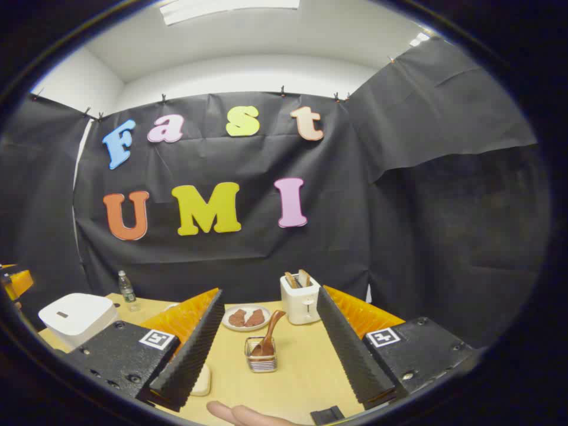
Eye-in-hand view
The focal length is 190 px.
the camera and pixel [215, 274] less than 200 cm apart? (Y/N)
Y
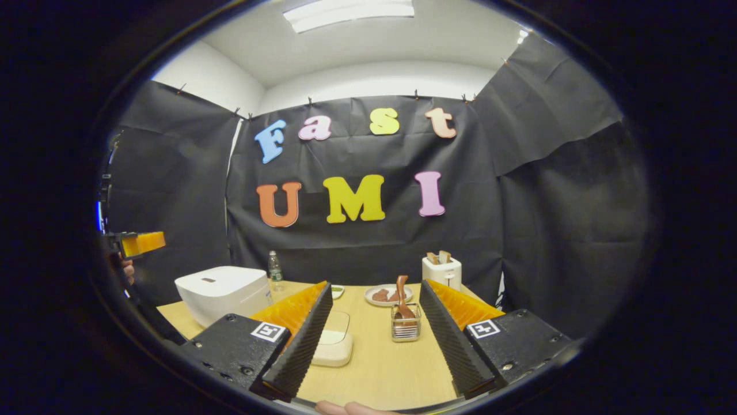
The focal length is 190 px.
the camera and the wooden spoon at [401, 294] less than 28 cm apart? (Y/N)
N
